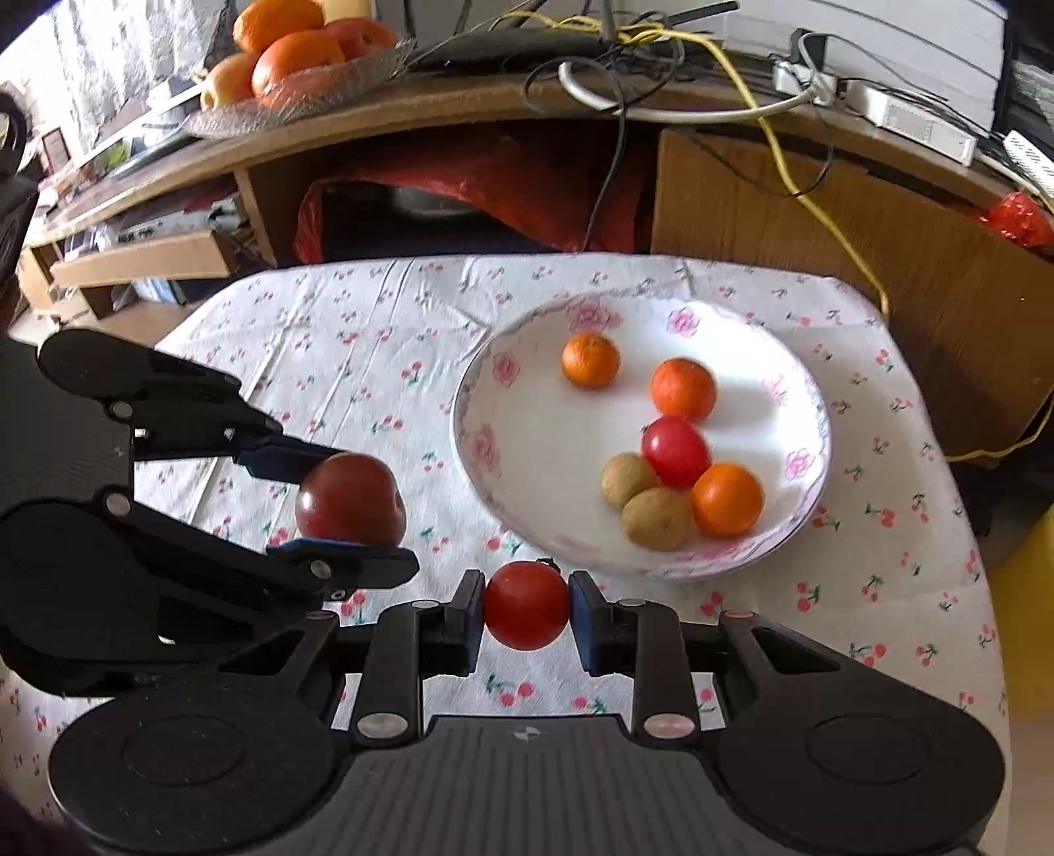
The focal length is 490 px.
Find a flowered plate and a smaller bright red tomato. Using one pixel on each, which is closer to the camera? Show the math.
Flowered plate: pixel (535, 441), depth ≈ 24.8 cm
Smaller bright red tomato: pixel (675, 450), depth ≈ 20.9 cm
Comparison: 20.9 < 24.8
Closer: smaller bright red tomato
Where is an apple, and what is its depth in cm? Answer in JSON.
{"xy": [349, 498], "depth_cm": 15.7}
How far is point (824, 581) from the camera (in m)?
0.191
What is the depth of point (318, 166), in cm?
43.6
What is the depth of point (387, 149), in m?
0.430
